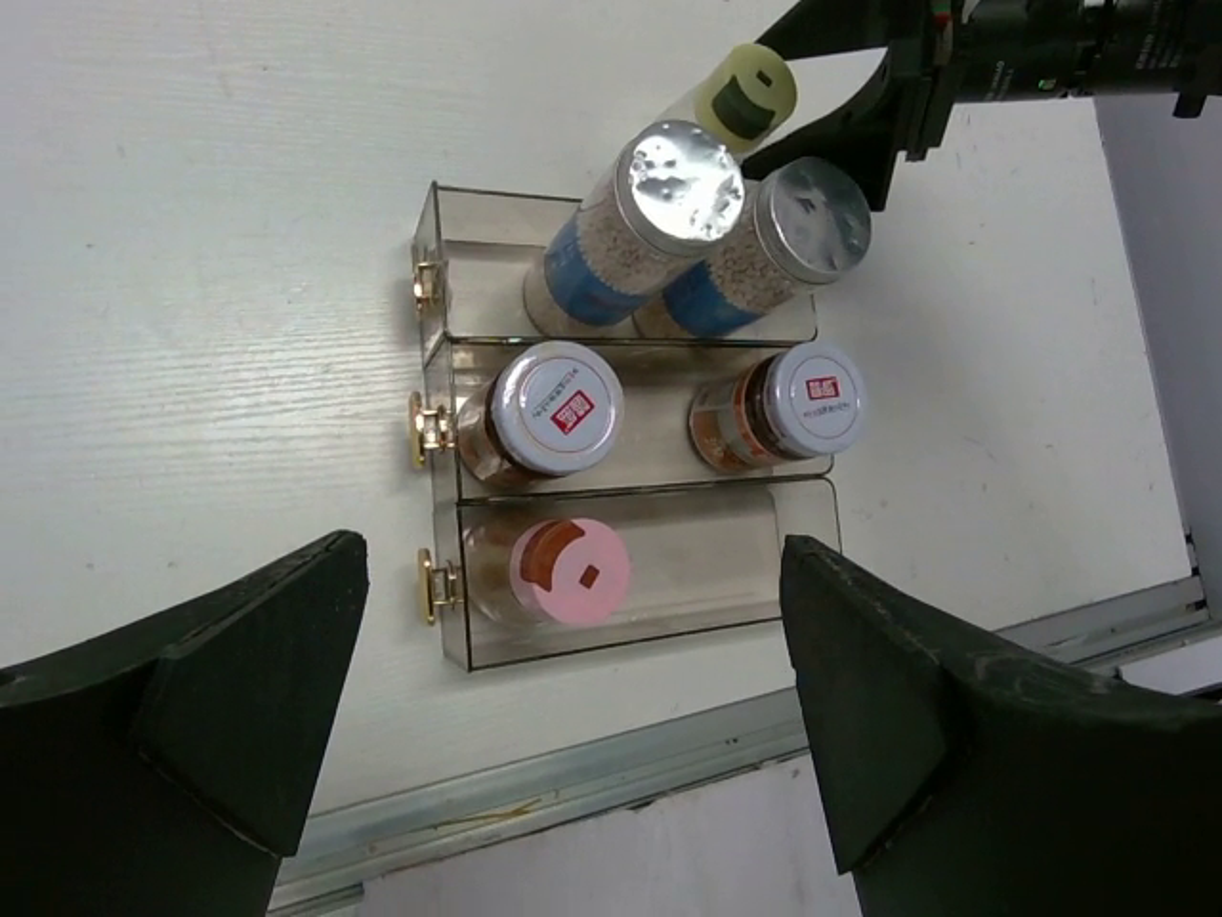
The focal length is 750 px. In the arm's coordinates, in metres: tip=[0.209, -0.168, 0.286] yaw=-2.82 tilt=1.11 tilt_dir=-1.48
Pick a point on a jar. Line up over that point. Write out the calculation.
Jar: pixel (795, 409)
Spot straight below the gripper: (375, 580)
Error right in the picture: about 0.194 m
Error up in the picture: about 0.088 m
Picture right, in the arm's axes = (cos(yaw), sin(yaw)) = (cos(-2.82), sin(-2.82)) = (-0.949, -0.316)
Picture up, in the arm's axes = (-sin(yaw), cos(yaw)) = (0.316, -0.949)
Move = error right * picture right + error up * picture up = 0.194 * (-0.949, -0.316) + 0.088 * (0.316, -0.949) = (-0.156, -0.145) m
New position = tip + move = (0.209, -0.168) + (-0.156, -0.145) = (0.053, -0.313) m
Length of the move = sqrt((-0.156)^2 + (-0.145)^2) = 0.213 m
Lined up before the move (within 0.02 m)? 0.213 >= 0.02, so no
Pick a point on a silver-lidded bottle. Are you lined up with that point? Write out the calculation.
Silver-lidded bottle: pixel (663, 209)
Spot straight below the gripper: (375, 580)
Error right in the picture: about 0.087 m
Error up in the picture: about 0.150 m
Picture right, in the arm's axes = (cos(yaw), sin(yaw)) = (cos(-2.82), sin(-2.82)) = (-0.949, -0.316)
Picture up, in the arm's axes = (-sin(yaw), cos(yaw)) = (0.316, -0.949)
Move = error right * picture right + error up * picture up = 0.087 * (-0.949, -0.316) + 0.150 * (0.316, -0.949) = (-0.035, -0.170) m
New position = tip + move = (0.209, -0.168) + (-0.035, -0.170) = (0.174, -0.338) m
Length of the move = sqrt((-0.035)^2 + (-0.170)^2) = 0.174 m
Lined up (within 0.02 m)? 0.174 >= 0.02, so no
